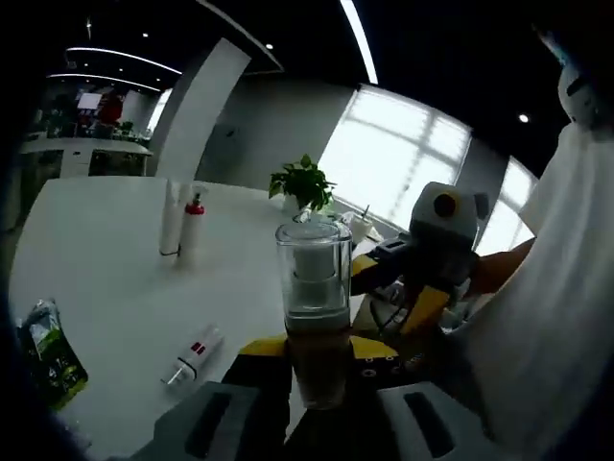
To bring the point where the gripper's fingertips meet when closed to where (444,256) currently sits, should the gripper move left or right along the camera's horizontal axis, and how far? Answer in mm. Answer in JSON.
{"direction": "right", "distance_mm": 128}

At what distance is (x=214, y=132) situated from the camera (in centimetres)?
298.2

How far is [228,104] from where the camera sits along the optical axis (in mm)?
2851

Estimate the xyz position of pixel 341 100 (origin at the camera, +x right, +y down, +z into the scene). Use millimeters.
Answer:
(355, -2060, 2398)

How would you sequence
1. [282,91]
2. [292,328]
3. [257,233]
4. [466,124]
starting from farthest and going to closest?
[282,91] → [466,124] → [257,233] → [292,328]

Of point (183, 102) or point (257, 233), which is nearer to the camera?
point (257, 233)

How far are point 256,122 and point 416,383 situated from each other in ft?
11.525

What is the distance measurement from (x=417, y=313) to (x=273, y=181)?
1.239 meters

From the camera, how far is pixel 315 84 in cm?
244.9

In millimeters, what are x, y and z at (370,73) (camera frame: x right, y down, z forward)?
(652, -2032, 1739)

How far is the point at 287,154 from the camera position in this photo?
2.711m

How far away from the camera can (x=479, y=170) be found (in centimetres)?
196.6

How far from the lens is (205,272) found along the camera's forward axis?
38.4 centimetres

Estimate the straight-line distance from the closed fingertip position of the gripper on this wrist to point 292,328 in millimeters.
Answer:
38

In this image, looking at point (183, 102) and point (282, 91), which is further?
point (282, 91)

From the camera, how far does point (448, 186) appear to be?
163 mm

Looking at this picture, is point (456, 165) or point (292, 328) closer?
point (292, 328)

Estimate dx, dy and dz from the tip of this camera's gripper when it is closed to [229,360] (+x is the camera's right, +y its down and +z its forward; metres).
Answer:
(-0.118, 0.113, 0.105)

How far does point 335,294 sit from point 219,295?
1.092ft

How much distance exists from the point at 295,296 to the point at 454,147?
301.3 cm

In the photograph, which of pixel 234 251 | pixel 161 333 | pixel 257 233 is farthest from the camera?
pixel 257 233

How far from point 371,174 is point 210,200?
2.156 m

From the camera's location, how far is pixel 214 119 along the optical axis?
2.224 metres

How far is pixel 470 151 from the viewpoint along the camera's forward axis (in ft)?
6.437

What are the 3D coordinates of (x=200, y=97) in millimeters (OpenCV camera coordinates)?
(-1511, -1883, 1795)

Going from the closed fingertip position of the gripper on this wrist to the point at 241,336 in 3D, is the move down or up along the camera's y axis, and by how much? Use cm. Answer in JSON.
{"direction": "down", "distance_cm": 9.8}

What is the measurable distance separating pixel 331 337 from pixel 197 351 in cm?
20.4
